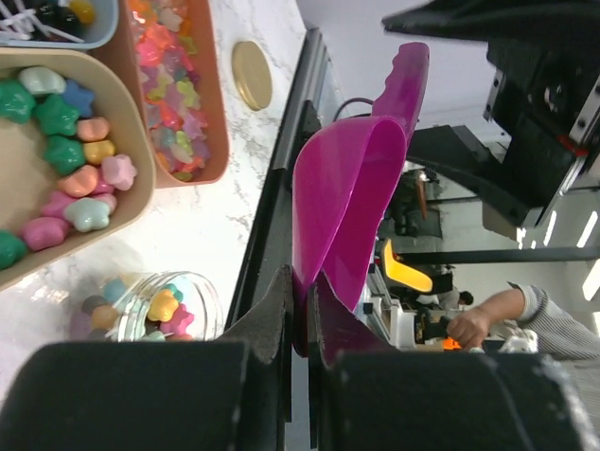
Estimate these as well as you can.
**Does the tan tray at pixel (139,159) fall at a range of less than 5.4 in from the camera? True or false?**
False.

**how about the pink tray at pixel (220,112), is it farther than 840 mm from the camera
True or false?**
False.

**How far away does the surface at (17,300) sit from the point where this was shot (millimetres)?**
211 mm, roughly.

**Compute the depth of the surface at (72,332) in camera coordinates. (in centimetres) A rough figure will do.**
Somewhere near 24 cm.

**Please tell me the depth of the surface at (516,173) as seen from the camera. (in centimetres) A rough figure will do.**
About 26 cm.

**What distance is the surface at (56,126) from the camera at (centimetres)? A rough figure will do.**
Looks like 22 cm.

